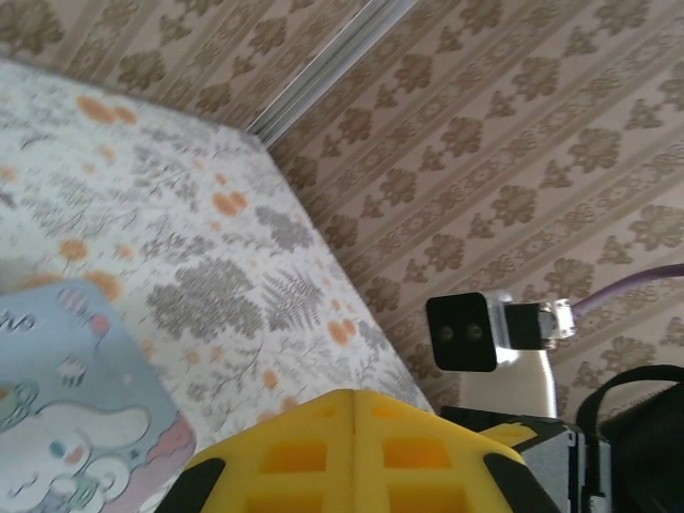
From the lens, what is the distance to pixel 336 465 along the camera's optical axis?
2.47 inches

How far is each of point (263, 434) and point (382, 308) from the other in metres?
0.697

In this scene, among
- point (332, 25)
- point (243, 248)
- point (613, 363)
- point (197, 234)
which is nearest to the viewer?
point (197, 234)

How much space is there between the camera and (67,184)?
0.382 m

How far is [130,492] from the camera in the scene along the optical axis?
0.205 m

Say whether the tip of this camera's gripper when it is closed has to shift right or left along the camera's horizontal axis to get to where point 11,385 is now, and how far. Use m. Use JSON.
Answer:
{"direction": "left", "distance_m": 0.158}

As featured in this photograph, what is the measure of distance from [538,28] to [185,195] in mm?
573

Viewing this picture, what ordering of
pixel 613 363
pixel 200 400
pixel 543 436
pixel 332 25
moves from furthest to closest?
pixel 332 25 > pixel 613 363 > pixel 200 400 > pixel 543 436

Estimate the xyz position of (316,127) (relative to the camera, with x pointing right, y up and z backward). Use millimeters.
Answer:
(-55, 247, -795)

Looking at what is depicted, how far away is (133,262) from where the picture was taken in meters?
0.388

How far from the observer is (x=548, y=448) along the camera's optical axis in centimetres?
14.5

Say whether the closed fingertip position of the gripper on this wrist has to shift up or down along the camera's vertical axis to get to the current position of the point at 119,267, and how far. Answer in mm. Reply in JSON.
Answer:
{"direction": "up", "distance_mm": 25}

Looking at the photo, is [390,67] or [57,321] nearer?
[57,321]

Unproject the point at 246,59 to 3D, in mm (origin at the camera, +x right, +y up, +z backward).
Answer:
(-158, 313, -656)

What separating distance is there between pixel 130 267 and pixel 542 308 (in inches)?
13.59

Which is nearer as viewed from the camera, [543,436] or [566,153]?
[543,436]

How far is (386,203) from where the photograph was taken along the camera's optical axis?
74.7 centimetres

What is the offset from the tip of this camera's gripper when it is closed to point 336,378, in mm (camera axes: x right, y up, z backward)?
(-14, -121, -437)

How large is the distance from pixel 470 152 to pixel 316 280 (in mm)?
327

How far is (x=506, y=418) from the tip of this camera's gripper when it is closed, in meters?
0.126

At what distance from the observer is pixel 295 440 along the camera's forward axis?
0.234 ft

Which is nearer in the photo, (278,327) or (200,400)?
(200,400)

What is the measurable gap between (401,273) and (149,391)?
21.50 inches

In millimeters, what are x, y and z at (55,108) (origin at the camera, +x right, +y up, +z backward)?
(-300, 154, -425)

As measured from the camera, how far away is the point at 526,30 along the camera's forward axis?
63.5 centimetres

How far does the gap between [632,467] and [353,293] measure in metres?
0.528

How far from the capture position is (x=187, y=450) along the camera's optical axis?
0.241 metres
